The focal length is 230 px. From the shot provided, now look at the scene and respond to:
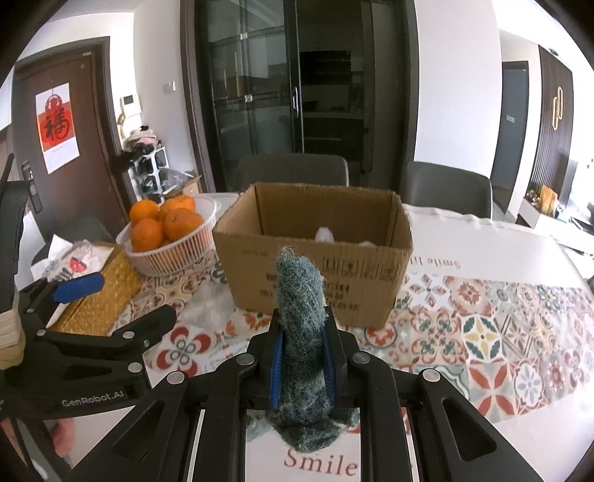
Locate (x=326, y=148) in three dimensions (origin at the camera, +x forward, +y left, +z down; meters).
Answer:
(3.138, -0.413, -1.344)

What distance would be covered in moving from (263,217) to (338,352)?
352 mm

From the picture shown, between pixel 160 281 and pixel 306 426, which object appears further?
pixel 160 281

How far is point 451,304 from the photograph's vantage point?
32.3 cm

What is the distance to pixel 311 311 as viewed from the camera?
9.5cm

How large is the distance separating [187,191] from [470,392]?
189.8cm

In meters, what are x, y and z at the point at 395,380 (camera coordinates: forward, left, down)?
(0.063, -0.034, 0.047)

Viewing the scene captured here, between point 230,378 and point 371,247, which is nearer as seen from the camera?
point 230,378

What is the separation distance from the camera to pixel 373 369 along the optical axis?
0.065 meters

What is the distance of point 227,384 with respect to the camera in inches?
2.33

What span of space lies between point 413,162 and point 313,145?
9.095 ft

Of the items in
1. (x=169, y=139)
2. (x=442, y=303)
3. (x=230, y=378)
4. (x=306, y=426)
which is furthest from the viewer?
(x=169, y=139)

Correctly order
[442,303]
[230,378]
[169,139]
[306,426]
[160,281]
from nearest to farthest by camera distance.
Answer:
1. [230,378]
2. [306,426]
3. [442,303]
4. [160,281]
5. [169,139]

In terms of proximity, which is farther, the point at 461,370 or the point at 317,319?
the point at 461,370

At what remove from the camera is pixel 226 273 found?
1.000ft

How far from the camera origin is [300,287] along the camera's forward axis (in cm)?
9.7

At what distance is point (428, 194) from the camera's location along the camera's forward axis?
25.40 inches

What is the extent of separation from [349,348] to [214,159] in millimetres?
1897

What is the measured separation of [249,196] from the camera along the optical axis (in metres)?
0.365

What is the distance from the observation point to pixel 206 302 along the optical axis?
36.8 cm

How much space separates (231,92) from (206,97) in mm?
220

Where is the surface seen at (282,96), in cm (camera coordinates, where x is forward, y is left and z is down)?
(132.3, 9.7, -96.5)

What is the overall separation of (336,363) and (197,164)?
74.38 inches
